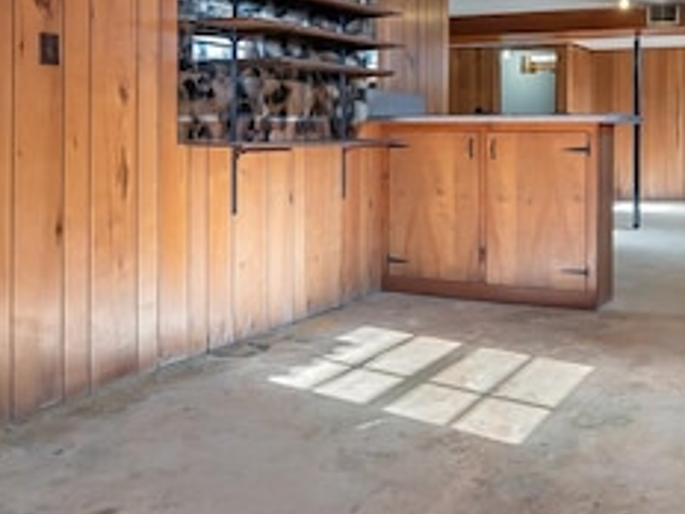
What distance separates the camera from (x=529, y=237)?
14.2 ft

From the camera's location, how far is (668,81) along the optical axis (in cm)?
934

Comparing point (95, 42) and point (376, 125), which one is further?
point (376, 125)

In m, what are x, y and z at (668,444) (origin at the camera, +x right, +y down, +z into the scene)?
(1.11, 0.64, 2.40)

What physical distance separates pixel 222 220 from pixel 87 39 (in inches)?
42.2

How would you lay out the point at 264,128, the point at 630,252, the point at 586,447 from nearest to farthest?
1. the point at 586,447
2. the point at 264,128
3. the point at 630,252

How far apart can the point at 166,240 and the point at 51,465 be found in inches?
45.4

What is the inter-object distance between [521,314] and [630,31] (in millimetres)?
4606

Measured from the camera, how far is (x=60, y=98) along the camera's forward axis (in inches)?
127

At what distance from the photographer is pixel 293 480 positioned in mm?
2499

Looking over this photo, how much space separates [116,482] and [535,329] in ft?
6.86

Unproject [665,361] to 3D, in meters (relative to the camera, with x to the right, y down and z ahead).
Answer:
(1.48, 0.49, 3.19)

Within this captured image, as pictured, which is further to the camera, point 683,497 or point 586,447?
point 586,447

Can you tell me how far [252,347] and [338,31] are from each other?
1730mm

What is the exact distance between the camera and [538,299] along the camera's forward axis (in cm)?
435

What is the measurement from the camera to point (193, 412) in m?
3.16

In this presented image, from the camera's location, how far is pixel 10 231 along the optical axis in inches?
124

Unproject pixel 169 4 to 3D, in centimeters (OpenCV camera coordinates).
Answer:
(-74, -117, 353)

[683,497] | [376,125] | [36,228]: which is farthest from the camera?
[376,125]

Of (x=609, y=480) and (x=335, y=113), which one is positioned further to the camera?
(x=335, y=113)

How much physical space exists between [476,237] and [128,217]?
6.56 feet

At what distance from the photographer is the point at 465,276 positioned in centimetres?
464

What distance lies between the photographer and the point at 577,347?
11.6ft
